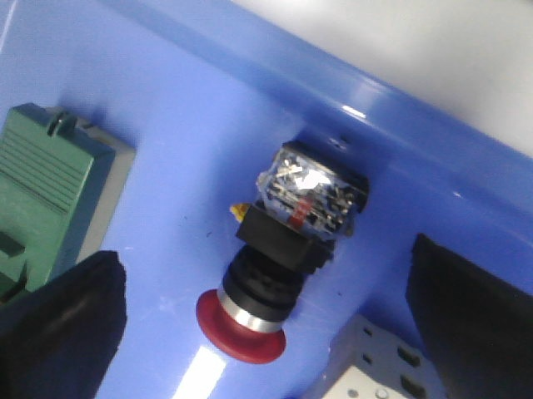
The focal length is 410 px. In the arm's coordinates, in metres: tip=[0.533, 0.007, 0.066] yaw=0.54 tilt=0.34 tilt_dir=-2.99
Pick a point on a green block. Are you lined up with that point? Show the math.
Green block: at (54, 168)
Going straight down, the gripper lands at: (284, 269)
Error right in the image ~ -0.084 m
Error up in the image ~ 0.027 m
Image right, in the arm's axes = (cos(yaw), sin(yaw)) = (cos(0.54), sin(0.54)) = (0.858, 0.514)
Image up, in the arm's axes = (-sin(yaw), cos(yaw)) = (-0.514, 0.858)
Move = error right * image right + error up * image up = -0.084 * (0.858, 0.514) + 0.027 * (-0.514, 0.858) = (-0.086, -0.020) m
Goal = tip + move = (0.533, 0.007) + (-0.086, -0.020) = (0.447, -0.013) m
Length of the move = sqrt((-0.086)**2 + (-0.020)**2) = 0.088 m
Lined up (within 0.02 m)? 0.088 >= 0.02, so no
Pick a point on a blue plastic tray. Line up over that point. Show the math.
Blue plastic tray: at (195, 81)
Going straight down, the gripper lands at: (284, 269)
Error right in the image ~ -0.046 m
Error up in the image ~ 0.059 m
Image right, in the arm's axes = (cos(yaw), sin(yaw)) = (cos(0.54), sin(0.54)) = (0.858, 0.514)
Image up, in the arm's axes = (-sin(yaw), cos(yaw)) = (-0.514, 0.858)
Move = error right * image right + error up * image up = -0.046 * (0.858, 0.514) + 0.059 * (-0.514, 0.858) = (-0.070, 0.027) m
Goal = tip + move = (0.533, 0.007) + (-0.070, 0.027) = (0.463, 0.034) m
Length of the move = sqrt((-0.070)**2 + 0.027**2) = 0.075 m
Lined up already (within 0.02 m)? 0.075 >= 0.02, so no
